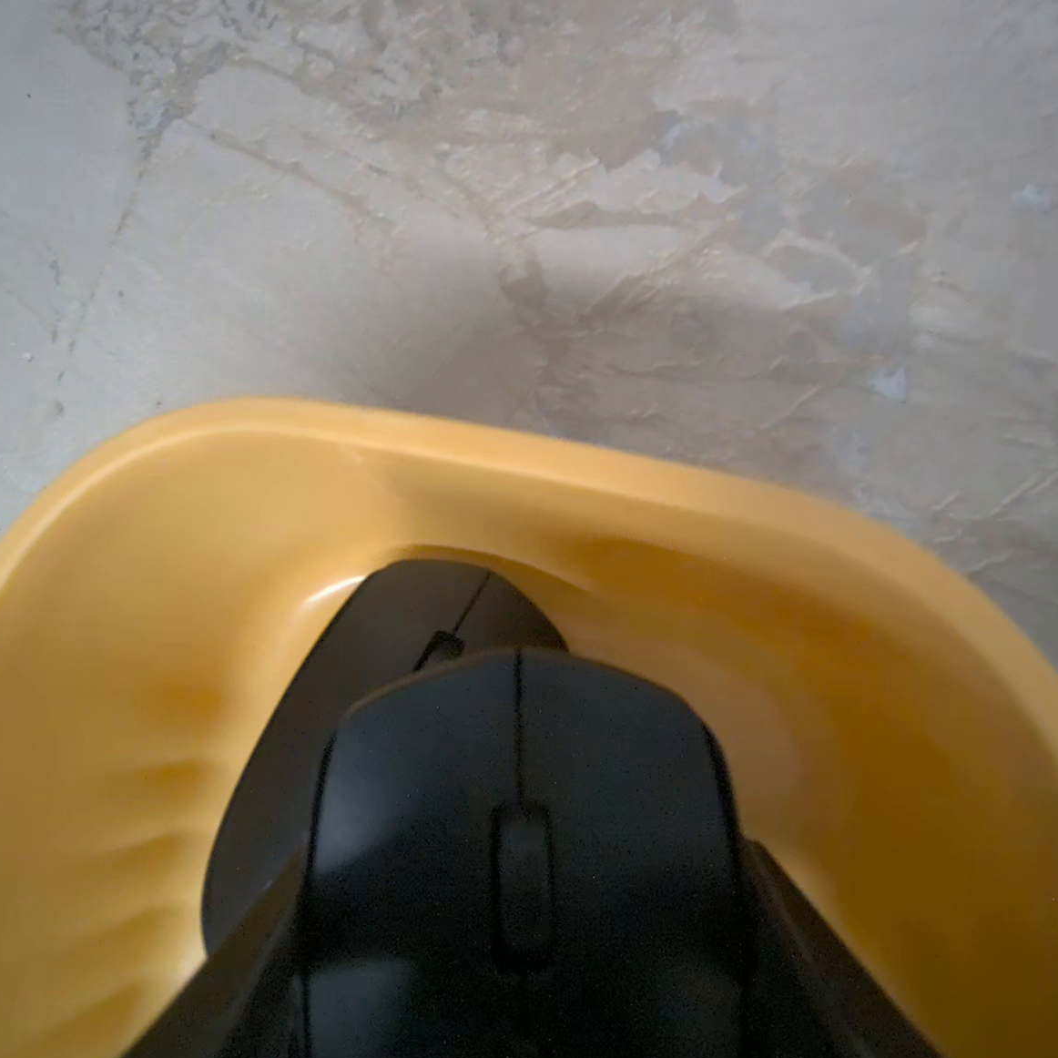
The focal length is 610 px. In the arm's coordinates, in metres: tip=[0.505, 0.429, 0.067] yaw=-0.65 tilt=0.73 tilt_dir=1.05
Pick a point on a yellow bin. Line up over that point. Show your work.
Yellow bin: pixel (96, 660)
Going straight down, the gripper lands at: (535, 892)
Offset right in the image ≈ -0.082 m
Offset up in the image ≈ 0.033 m
Image right, in the arm's axes = (cos(yaw), sin(yaw)) = (cos(-0.65), sin(-0.65)) = (0.796, -0.605)
Image up, in the arm's axes = (-sin(yaw), cos(yaw)) = (0.605, 0.796)
Move = offset right × image right + offset up × image up = -0.082 × (0.796, -0.605) + 0.033 × (0.605, 0.796) = (-0.045, 0.076) m
Target = tip + move = (0.505, 0.429) + (-0.045, 0.076) = (0.460, 0.505) m
Length of the move = √((-0.045)² + 0.076²) = 0.088 m
Lined up before the move (within 0.02 m)? 0.088 ≥ 0.02, so no
